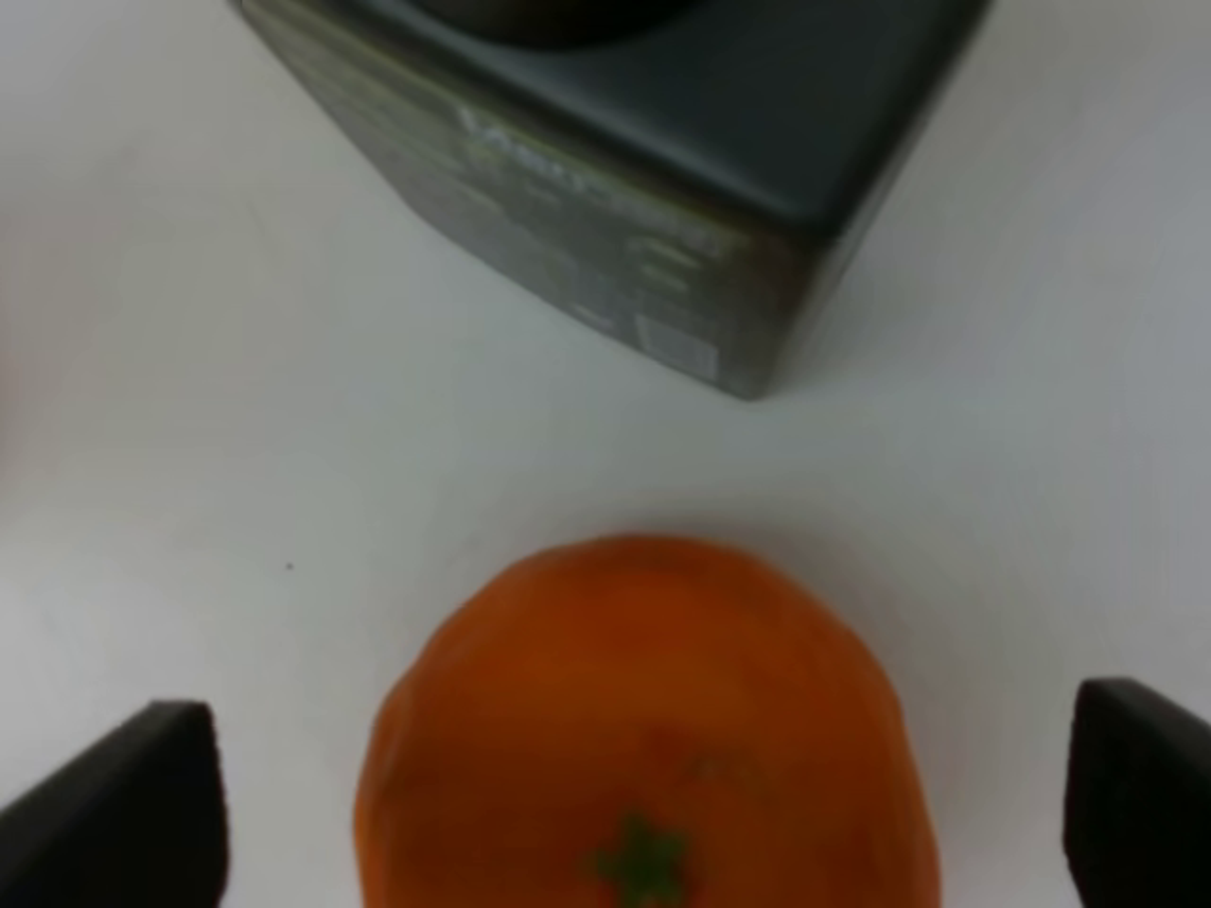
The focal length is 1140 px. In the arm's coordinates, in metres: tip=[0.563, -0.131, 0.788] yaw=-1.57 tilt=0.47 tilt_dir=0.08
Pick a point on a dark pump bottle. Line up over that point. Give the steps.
Dark pump bottle: at (670, 165)
Going straight down, the gripper lands at: (647, 731)
Offset right in the picture ≈ 0.003 m
Offset up in the picture ≈ 0.050 m
Picture right, in the arm's axes = (cos(yaw), sin(yaw)) = (cos(-1.57), sin(-1.57)) = (0.001, -1.000)
Picture up, in the arm's axes = (-sin(yaw), cos(yaw)) = (1.000, 0.001)
Move = offset right × picture right + offset up × picture up = 0.003 × (0.001, -1.000) + 0.050 × (1.000, 0.001) = (0.050, -0.003) m
Target = tip + move = (0.563, -0.131) + (0.050, -0.003) = (0.613, -0.134) m
Length of the move = √(0.050² + (-0.003)²) = 0.050 m
Lined up before moving (within 0.02 m)? 0.050 ≥ 0.02, so no
